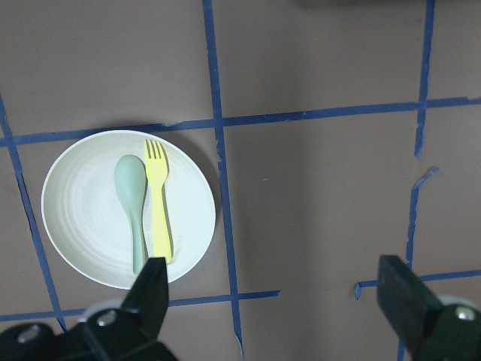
the fork at [159, 210] left/right of gripper = left
estimated depth of the fork at [159, 210] = 42.3 cm
Euclidean distance to the plate at [83, 225] from fingertips = 35.3 cm
